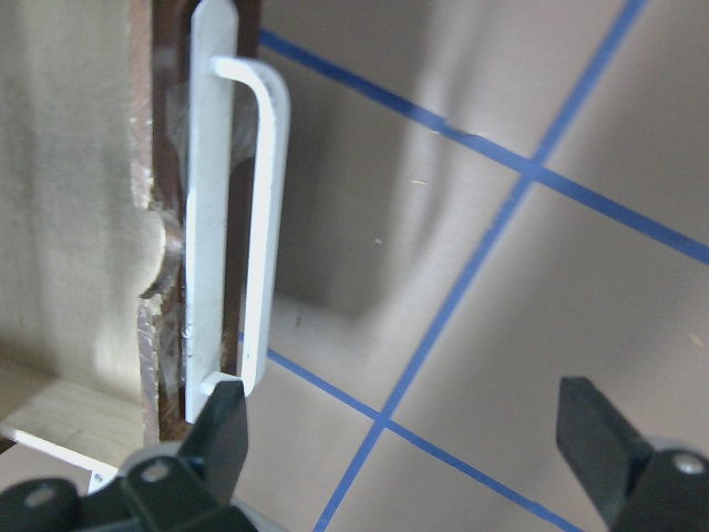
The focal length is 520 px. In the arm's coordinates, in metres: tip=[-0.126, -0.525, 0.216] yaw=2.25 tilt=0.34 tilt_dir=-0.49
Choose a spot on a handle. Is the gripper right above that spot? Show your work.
Handle: pixel (215, 19)
Where the gripper would land: (484, 220)
Offset right in the image ≈ -0.089 m
Offset up in the image ≈ 0.114 m
Image right, in the arm's axes = (cos(yaw), sin(yaw)) = (cos(2.25), sin(2.25)) = (-0.628, 0.778)
Image up, in the arm's axes = (-sin(yaw), cos(yaw)) = (-0.778, -0.628)
Move = offset right · image right + offset up · image up = -0.089 · (-0.628, 0.778) + 0.114 · (-0.778, -0.628) = (-0.033, -0.141) m
Goal = tip + move = (-0.126, -0.525) + (-0.033, -0.141) = (-0.159, -0.666) m
Length of the move = √((-0.033)² + (-0.141)²) = 0.145 m
Lined up (within 0.02 m)? 0.145 ≥ 0.02, so no
